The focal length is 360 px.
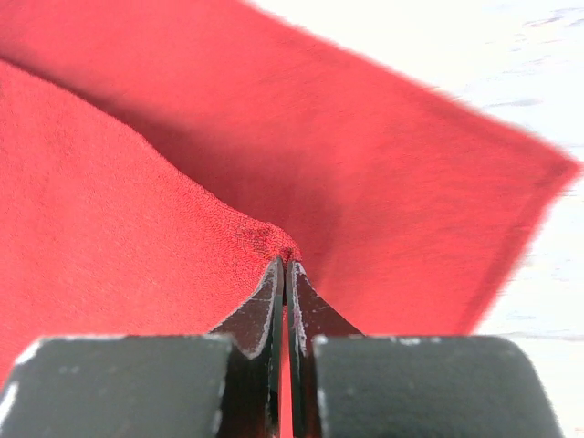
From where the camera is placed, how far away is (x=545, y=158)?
0.679 feet

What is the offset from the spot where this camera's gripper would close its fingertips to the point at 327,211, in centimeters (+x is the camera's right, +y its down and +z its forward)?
(2.4, -2.6, 6.5)

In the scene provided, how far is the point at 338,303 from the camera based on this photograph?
0.220 meters

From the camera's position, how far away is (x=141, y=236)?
212mm

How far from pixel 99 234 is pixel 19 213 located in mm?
53

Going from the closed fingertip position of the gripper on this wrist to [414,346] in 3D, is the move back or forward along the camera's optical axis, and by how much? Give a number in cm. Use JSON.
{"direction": "back", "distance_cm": 11.5}

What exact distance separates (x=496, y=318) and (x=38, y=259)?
11.27 inches

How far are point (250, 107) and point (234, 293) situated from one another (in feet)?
0.356

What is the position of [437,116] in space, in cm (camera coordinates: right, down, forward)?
(8.5, -6.0, 20.6)

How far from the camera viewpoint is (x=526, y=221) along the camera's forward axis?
211 millimetres

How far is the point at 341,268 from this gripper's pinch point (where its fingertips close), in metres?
0.077

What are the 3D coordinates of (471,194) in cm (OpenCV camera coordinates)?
(10.7, -1.5, 21.0)

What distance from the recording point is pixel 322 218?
214mm

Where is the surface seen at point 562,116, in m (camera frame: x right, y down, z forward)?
(0.157, -0.060, 0.204)

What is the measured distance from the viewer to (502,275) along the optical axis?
0.707 ft

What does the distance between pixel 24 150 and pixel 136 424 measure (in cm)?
24.2

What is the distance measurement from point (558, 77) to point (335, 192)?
0.143 meters

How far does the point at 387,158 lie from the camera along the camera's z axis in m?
0.209

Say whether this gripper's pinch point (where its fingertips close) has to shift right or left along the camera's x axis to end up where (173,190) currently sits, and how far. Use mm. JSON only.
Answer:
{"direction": "left", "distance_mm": 65}

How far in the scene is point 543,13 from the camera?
0.650 ft

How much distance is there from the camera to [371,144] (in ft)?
0.684

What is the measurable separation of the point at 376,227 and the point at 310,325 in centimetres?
14.1
